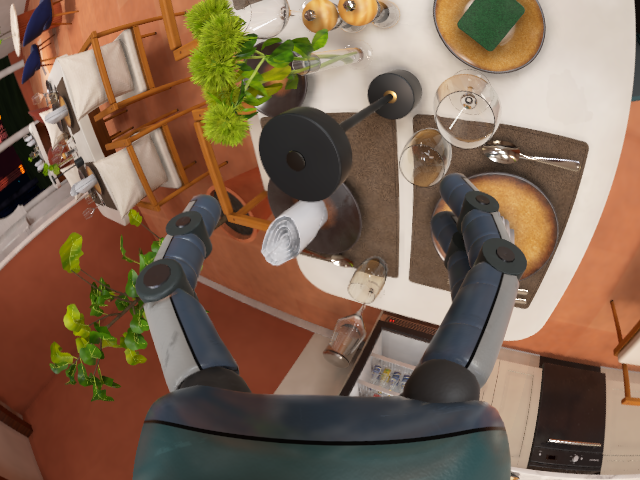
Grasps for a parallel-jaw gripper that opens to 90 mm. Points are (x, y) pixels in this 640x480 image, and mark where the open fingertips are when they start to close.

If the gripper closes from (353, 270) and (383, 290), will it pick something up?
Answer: Yes

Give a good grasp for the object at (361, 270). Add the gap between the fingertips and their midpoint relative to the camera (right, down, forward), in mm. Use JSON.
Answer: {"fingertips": [[353, 269], [385, 287]], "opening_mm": 87, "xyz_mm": [116, 91, 653]}

